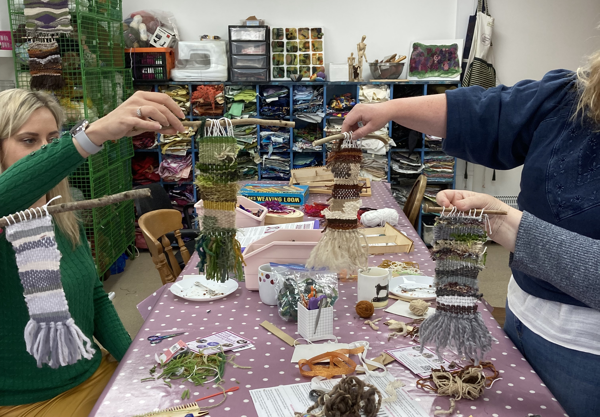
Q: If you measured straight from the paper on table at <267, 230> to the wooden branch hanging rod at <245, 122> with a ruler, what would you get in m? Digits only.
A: 0.67
